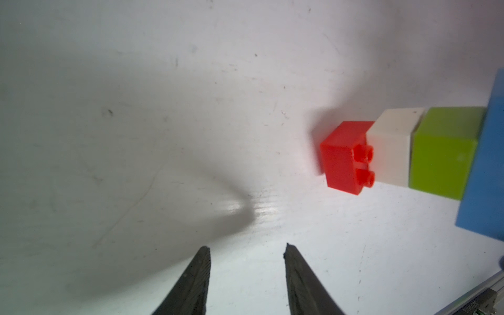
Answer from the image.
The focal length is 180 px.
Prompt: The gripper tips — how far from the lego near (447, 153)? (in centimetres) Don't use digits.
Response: Ten centimetres.

